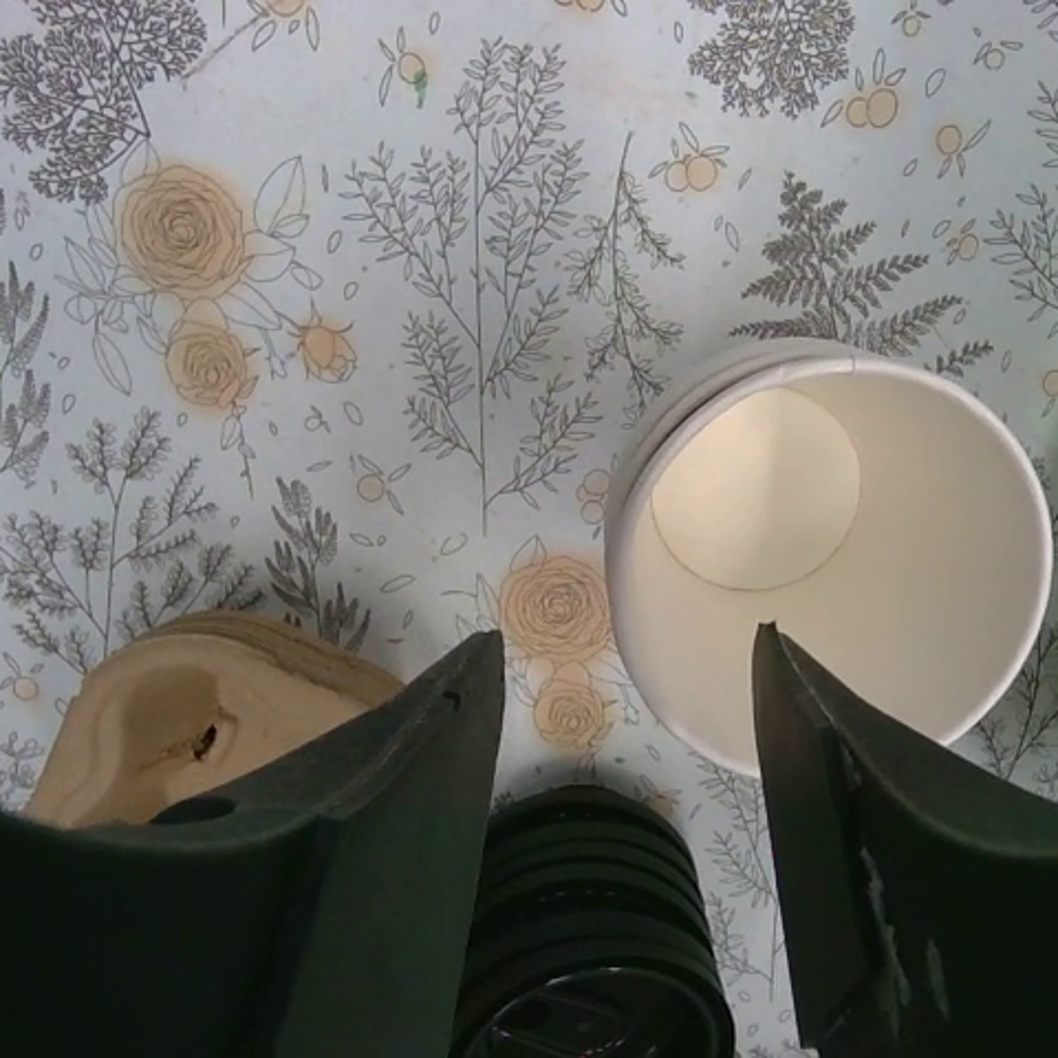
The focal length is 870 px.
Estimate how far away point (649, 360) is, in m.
0.288
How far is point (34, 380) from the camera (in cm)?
28.1
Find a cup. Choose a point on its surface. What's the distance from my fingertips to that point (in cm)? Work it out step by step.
Where the fingertips would meet: at (627, 650), depth ≈ 14.9 cm
Cup: at (823, 490), depth ≈ 25.5 cm
Forward = object depth − fingertip depth = 25.5 − 14.9 = 10.6 cm
Right of the fingertips ≈ 5.7 cm
Down from the fingertips ≈ -3.3 cm
Distance = √(forward² + right² + down²) = √(10.6² + 5.7² + (-3.3)²) = 12.5 cm
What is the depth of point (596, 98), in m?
0.266
